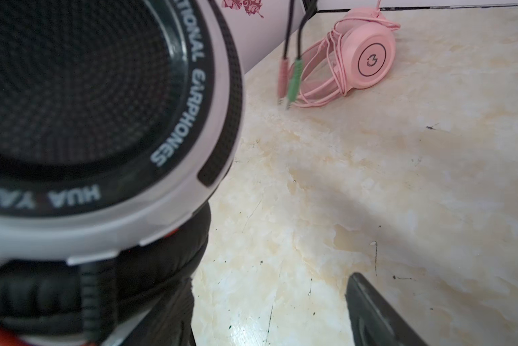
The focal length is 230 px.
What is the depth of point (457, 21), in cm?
43.3
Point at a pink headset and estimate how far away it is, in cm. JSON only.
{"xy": [357, 47], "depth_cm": 36.7}
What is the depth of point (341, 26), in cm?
43.5
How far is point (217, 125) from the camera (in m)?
0.07
